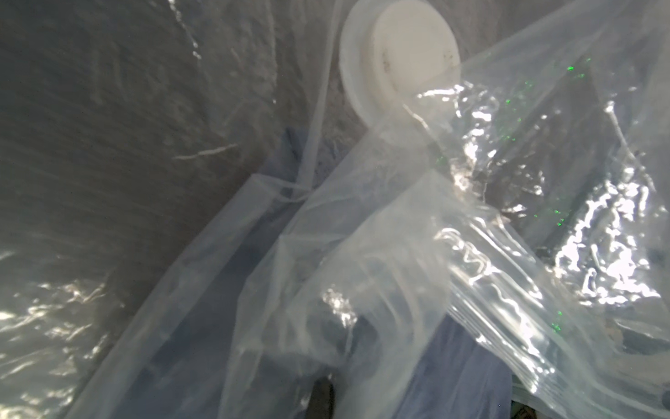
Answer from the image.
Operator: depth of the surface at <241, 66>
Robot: Estimated at 114 millimeters.
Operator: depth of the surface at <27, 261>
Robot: Estimated at 88 millimeters.
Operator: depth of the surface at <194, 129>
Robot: Estimated at 109 millimeters.
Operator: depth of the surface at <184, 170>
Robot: Estimated at 109 millimeters.
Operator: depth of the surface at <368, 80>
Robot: Estimated at 141 millimeters.
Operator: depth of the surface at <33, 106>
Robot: Estimated at 83 millimeters.
